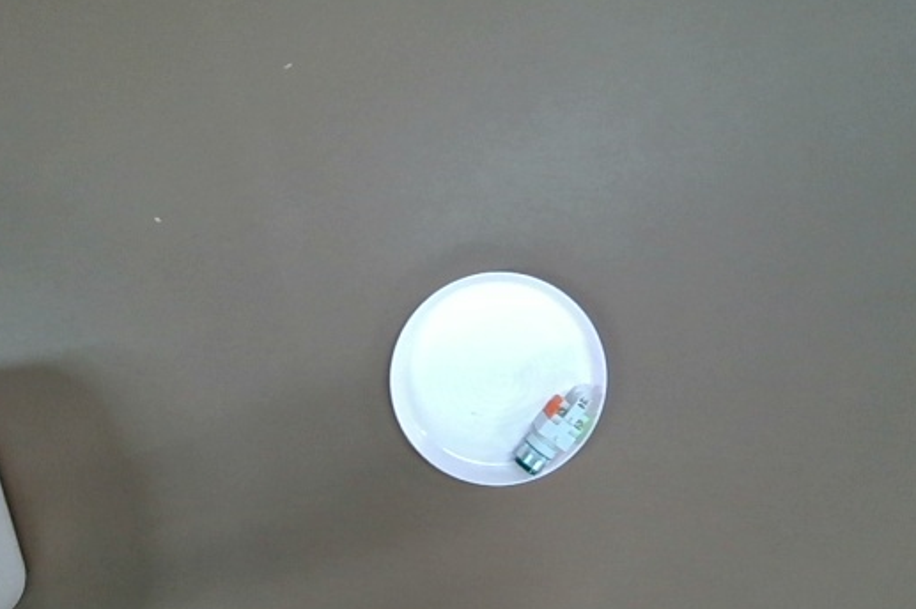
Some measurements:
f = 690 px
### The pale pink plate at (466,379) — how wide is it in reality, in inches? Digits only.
7.3

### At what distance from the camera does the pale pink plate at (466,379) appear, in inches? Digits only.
23.5

